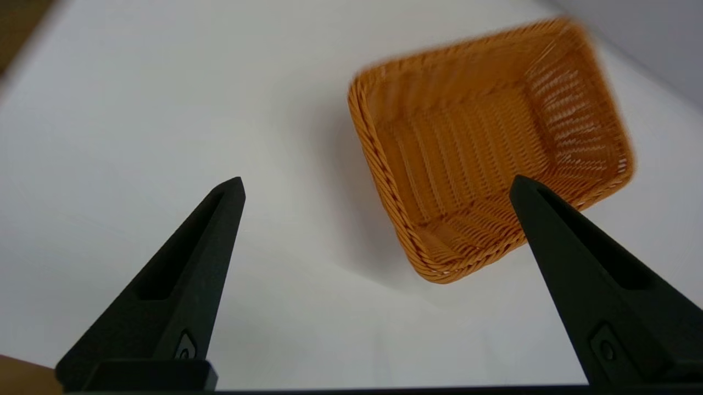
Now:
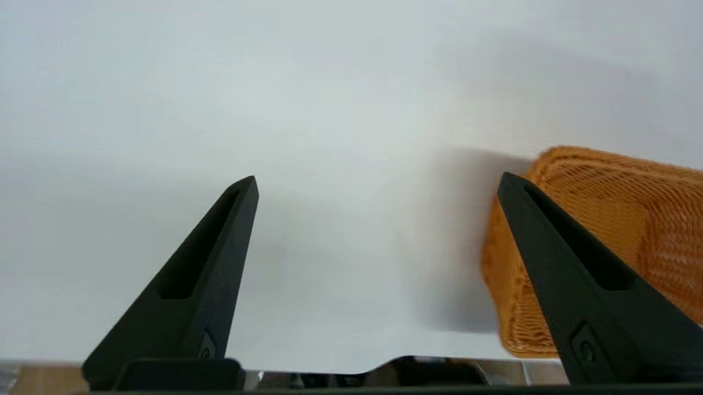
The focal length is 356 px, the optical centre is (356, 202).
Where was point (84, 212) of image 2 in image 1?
[116, 215]
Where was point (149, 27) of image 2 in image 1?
[223, 78]
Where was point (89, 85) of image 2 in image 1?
[161, 111]
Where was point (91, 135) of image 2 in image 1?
[148, 151]
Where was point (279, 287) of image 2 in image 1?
[277, 329]
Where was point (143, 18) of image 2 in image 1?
[220, 71]
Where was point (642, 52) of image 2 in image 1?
hidden
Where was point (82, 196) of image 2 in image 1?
[120, 201]
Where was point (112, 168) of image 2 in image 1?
[155, 182]
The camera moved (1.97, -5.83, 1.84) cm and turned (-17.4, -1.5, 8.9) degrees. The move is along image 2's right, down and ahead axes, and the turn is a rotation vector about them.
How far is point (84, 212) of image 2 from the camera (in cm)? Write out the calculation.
Match in image 1: (116, 215)
Lens distortion: small
Corrected for the turn = (116, 215) rotated by (17.4, 1.5, -8.9) degrees = (121, 143)
Disparity in y = 143 − 212 = -69 px
Pixels from centre = 143 − 202 = -59 px
Depth = (focal length × move down − pixels from centre × move ahead) ÷ disparity = (356 × (-5.83) − (-59) × 1.84) ÷ (-69) = (-2075.48 − (-108.56)) ÷ (-69) = -1966.92 ÷ (-69) = 28.5 cm
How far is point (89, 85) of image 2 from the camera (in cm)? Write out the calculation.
Match in image 1: (161, 111)
Lens distortion: small
Corrected for the turn = (161, 111) rotated by (17.4, 1.5, -8.9) degrees = (128, 21)
Disparity in y = 21 − 85 = -64 px
Pixels from centre = 21 − 202 = -181 px
Depth = (focal length × move down − pixels from centre × move ahead) ÷ disparity = (356 × (-5.83) − (-181) × 1.84) ÷ (-64) = (-2075.48 − (-333.04)) ÷ (-64) = -1742.44 ÷ (-64) = 27.2 cm
